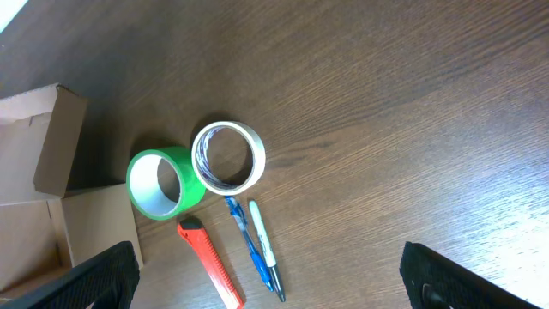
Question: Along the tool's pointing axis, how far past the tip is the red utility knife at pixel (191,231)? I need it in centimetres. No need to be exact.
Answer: 23 centimetres.

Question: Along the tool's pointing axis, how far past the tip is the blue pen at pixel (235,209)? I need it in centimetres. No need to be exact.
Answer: 23 centimetres.

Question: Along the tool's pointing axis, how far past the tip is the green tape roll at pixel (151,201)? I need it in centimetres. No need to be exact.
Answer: 24 centimetres.

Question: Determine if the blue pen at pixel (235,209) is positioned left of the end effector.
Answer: Yes.

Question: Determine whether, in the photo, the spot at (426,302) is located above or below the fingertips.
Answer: Below.

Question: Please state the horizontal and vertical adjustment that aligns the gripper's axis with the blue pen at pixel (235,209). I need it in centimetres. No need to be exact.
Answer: Left 5 centimetres; down 14 centimetres.

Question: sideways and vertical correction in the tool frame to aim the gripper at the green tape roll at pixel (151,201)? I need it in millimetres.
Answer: Left 165 millimetres; down 144 millimetres.

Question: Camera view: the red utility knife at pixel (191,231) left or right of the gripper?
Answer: Left.

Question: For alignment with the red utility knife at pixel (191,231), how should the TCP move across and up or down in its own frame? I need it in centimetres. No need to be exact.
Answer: Left 11 centimetres; down 18 centimetres.

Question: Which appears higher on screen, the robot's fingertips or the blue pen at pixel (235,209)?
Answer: The blue pen at pixel (235,209).

